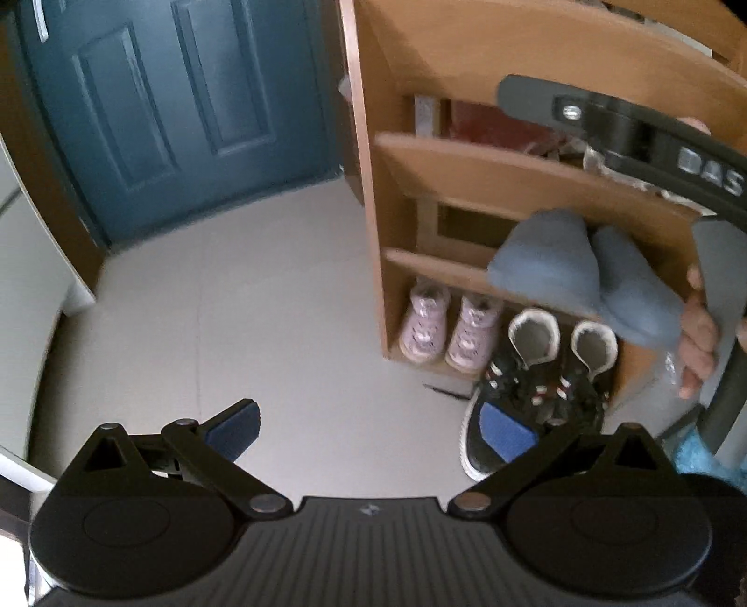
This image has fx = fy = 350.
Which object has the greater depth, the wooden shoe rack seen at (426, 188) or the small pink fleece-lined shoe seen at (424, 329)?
the small pink fleece-lined shoe
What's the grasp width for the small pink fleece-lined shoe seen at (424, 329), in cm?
6.8 cm
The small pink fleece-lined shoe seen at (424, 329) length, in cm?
13.2 cm
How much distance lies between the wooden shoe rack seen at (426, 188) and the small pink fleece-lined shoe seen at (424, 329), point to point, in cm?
22.7 cm
